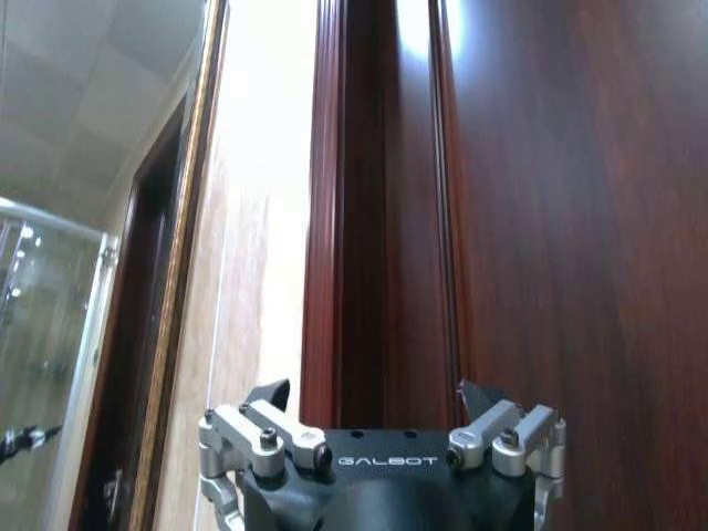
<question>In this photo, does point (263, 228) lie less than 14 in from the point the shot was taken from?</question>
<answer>no</answer>
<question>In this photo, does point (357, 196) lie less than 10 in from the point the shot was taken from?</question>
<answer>no</answer>
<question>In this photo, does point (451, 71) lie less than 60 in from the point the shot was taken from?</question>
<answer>yes</answer>
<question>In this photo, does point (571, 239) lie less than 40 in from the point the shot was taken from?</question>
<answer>yes</answer>
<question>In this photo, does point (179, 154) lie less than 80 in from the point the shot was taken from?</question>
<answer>yes</answer>
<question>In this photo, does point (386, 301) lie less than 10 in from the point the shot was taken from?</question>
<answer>no</answer>
